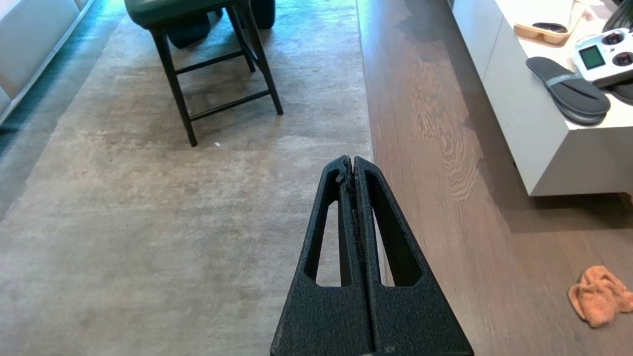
Straight-line distance, the spot at (604, 103) to the spot at (422, 142) in m? Format: JSON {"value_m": 0.65}
What is the distance between the camera and the spot at (122, 288) in m? Format: JSON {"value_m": 1.24}
Which of the two, the spot at (422, 142) or the spot at (607, 259), is further from the camera? Format: JSON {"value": "spot at (422, 142)"}
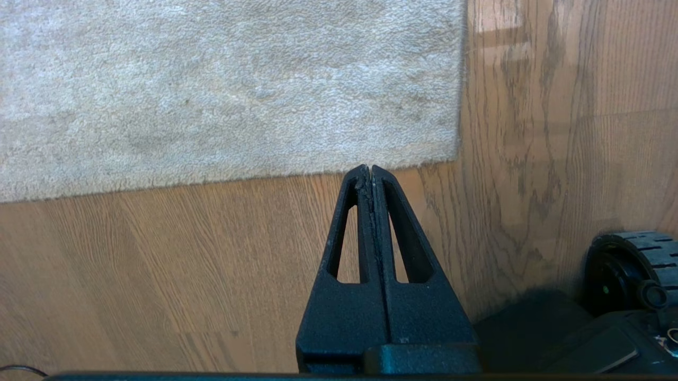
Straight-line distance, the spot at (631, 178) to the spot at (261, 112) in m? Format: JSON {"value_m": 0.50}
What is the distance between the camera and the spot at (270, 238) in m? Format: JSON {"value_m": 0.53}
Which of the two, the spot at (261, 112) or the spot at (96, 323), is further from the camera? Format: JSON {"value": "spot at (96, 323)"}
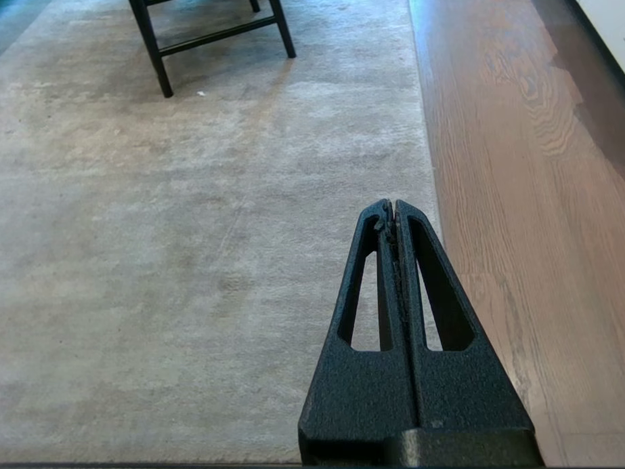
Straight-line distance, the spot at (145, 87) to the spot at (490, 275) in m? Format: JSON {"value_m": 1.19}
What is the distance between the camera and the spot at (145, 87) in m? Format: JSON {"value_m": 1.43}
Which of the two, the spot at (303, 139) or the spot at (561, 337), is further from the camera? Format: JSON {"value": "spot at (303, 139)"}
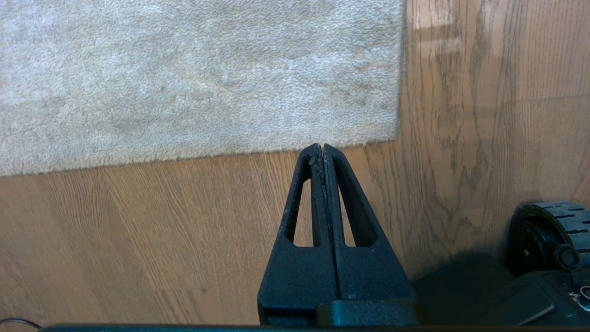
Straight-line distance, the spot at (105, 35) to the spot at (162, 85) in m? Format: JSON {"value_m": 0.10}
What is the distance between the camera and the spot at (72, 91) in m? Format: JSON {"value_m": 0.45}
Which of the two, the spot at (42, 19) or the spot at (515, 217), is further from the camera? Format: JSON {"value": "spot at (515, 217)"}
